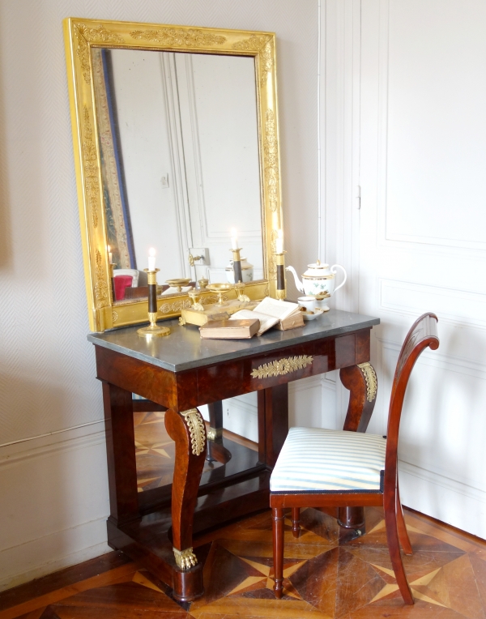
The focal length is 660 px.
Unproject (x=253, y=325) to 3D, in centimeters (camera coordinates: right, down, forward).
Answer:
(4, 5, 223)

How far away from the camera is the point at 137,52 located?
2.30m

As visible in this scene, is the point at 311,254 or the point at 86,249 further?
the point at 311,254

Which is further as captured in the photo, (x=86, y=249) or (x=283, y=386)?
(x=283, y=386)

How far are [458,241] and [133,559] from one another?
5.47 ft

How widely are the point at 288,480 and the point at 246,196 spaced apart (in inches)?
46.0

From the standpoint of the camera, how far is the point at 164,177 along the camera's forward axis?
239cm

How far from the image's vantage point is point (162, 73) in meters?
2.37

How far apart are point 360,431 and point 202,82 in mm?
1460

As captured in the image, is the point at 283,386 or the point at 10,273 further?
the point at 283,386

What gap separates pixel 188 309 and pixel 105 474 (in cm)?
71

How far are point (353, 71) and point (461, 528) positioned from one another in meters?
1.90

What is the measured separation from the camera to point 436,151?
2469 millimetres

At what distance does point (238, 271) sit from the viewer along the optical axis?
8.45ft

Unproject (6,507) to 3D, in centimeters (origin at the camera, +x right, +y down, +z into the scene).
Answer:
(-82, 69, 227)

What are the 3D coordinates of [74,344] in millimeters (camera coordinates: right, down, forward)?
(-608, 127, 2359)

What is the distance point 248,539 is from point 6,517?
899 millimetres

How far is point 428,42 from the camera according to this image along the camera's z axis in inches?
95.7

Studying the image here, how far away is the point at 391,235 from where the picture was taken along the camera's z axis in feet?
8.84

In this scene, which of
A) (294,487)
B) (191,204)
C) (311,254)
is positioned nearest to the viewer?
(294,487)

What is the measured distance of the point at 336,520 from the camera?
2664 mm

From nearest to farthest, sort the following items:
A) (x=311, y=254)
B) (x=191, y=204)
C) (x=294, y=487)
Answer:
(x=294, y=487)
(x=191, y=204)
(x=311, y=254)

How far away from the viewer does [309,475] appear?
81.3 inches
